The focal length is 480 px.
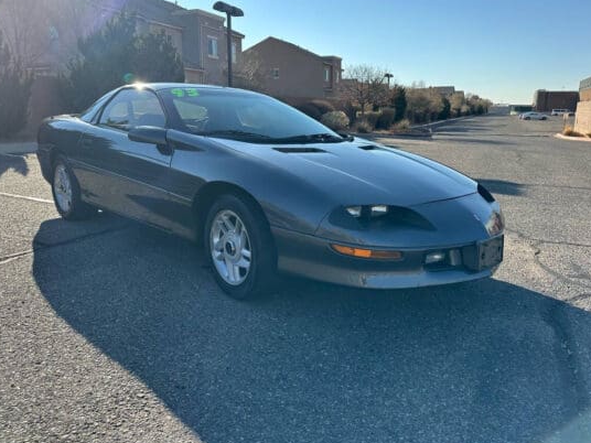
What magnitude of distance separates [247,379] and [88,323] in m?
1.18

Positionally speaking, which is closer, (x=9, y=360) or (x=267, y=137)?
(x=9, y=360)

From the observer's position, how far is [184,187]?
347 cm

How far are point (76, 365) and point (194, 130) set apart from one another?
1.88 metres

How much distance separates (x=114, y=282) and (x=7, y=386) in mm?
1322

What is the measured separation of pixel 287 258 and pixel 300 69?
152 feet

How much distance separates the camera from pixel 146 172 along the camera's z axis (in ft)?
12.5

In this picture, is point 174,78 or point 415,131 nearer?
point 174,78

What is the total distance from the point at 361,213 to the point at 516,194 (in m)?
5.58

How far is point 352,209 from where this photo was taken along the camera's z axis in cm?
274

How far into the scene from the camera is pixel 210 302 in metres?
3.28

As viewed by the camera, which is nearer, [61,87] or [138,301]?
[138,301]

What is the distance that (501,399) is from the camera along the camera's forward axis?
2.27 meters

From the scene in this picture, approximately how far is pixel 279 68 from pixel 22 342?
4583cm

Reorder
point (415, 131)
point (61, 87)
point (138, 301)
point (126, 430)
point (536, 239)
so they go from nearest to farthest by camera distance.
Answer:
point (126, 430) < point (138, 301) < point (536, 239) < point (61, 87) < point (415, 131)

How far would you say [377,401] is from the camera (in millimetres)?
2250

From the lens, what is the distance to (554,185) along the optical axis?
8.38 m

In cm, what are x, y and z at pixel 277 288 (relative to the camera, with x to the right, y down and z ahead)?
(-12, 44, 316)

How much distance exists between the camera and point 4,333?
9.26 ft

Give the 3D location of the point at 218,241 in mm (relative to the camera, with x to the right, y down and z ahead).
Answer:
(-539, 143, 3371)

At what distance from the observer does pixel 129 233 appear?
4831 millimetres

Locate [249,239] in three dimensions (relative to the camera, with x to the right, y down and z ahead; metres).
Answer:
(-0.29, 0.12, 3.05)

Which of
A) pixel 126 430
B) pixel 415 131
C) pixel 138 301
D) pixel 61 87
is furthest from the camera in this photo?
pixel 415 131
